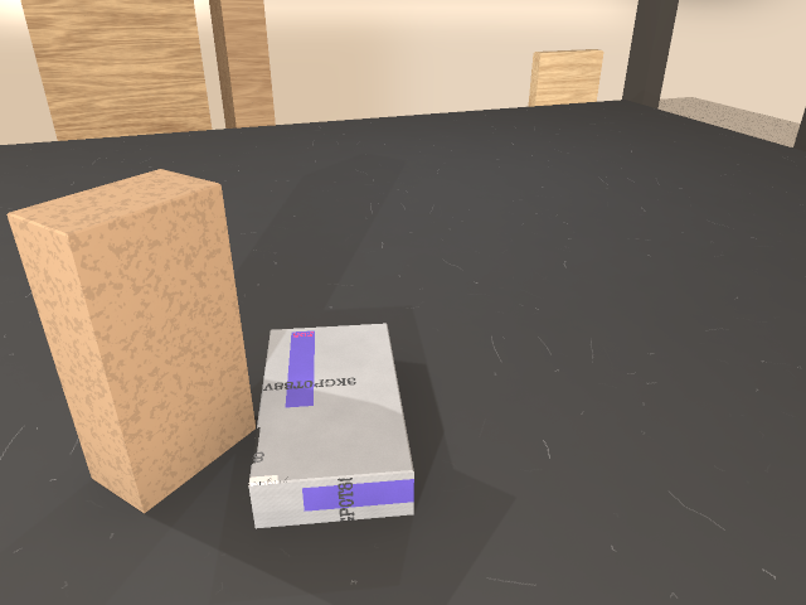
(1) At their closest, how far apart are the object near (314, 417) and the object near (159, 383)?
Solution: 0.7 cm
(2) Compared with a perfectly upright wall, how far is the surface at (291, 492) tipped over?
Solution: 0°
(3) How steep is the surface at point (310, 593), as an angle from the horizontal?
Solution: 0°
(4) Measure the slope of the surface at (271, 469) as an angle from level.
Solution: 0°
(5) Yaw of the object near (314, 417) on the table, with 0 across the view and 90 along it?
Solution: 83°
